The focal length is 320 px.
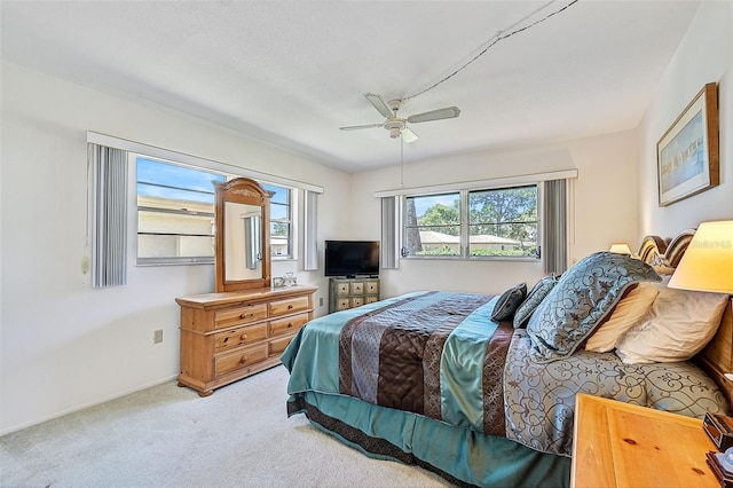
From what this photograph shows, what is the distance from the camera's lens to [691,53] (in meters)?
1.92

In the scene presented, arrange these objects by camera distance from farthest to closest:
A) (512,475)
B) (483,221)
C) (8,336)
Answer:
1. (483,221)
2. (8,336)
3. (512,475)

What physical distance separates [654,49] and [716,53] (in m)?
0.62

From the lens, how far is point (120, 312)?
2805 millimetres

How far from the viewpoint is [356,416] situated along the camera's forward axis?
80.9 inches

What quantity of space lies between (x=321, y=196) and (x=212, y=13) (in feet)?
10.7

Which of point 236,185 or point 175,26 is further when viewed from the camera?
point 236,185

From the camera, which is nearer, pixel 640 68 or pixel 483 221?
pixel 640 68

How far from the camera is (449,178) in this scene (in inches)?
185

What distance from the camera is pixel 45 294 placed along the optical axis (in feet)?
7.93

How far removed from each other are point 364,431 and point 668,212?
2.72 m

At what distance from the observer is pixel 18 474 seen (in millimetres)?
1799

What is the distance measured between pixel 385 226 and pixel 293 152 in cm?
178

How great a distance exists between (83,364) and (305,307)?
199 centimetres

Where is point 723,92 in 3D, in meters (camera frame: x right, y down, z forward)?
(1.73, -0.74, 1.57)

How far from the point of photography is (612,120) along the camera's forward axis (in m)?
3.36

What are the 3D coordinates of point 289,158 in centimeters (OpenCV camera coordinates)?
(-105, -116, 440)

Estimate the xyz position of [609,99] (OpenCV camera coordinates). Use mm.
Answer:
(2156, -1283, 2869)

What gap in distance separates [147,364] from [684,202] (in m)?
4.38

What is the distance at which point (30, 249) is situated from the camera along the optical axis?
235 cm

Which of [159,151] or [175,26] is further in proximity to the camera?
[159,151]

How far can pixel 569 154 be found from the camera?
394cm

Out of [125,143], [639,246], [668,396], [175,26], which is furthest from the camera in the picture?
[639,246]
